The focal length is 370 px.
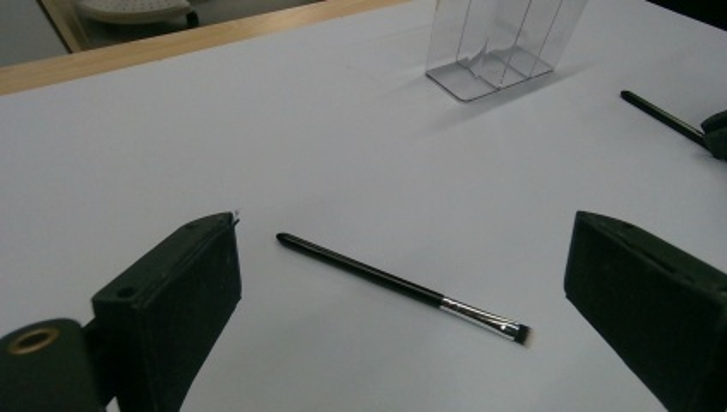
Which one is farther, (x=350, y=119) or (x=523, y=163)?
(x=350, y=119)

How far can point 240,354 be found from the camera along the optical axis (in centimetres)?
18.0

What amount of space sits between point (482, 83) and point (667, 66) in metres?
0.23

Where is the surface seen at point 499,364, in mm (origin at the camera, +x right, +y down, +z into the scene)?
(67, 78, 182)

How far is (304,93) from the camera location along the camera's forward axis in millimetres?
325

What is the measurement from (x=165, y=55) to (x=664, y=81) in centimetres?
50.8

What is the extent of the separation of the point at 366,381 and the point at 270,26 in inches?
16.20

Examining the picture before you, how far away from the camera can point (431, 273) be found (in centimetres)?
21.4

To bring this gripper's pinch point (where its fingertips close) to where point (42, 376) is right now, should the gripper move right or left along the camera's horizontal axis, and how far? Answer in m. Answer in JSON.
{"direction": "left", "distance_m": 0.054}

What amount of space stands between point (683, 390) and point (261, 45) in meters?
0.40

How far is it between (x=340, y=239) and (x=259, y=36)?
272 mm

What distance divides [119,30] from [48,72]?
1.57 m

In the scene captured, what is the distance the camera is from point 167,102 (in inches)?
12.16

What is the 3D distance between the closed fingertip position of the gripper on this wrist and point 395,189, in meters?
0.14

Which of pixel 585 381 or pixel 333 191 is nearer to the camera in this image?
pixel 585 381

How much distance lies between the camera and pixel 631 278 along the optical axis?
7.7cm

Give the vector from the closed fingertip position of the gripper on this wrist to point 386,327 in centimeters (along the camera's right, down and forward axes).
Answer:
(0.2, 5.5, 7.9)

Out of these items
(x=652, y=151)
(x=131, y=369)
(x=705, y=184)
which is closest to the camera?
(x=131, y=369)

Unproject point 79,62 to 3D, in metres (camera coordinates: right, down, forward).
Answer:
(-0.289, -0.145, 0.375)

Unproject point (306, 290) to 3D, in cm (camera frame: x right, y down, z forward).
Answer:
(-3.2, 4.7, 20.4)

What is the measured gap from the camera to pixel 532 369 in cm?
18.1

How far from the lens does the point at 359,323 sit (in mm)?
193

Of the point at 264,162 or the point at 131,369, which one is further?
the point at 264,162

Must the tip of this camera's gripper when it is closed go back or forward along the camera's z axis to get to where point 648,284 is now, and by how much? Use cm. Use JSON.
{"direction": "back", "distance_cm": 4.1}

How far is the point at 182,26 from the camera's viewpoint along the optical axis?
1631mm

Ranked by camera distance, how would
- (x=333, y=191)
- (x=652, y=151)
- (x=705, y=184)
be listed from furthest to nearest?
1. (x=652, y=151)
2. (x=705, y=184)
3. (x=333, y=191)

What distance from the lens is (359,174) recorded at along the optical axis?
265 millimetres
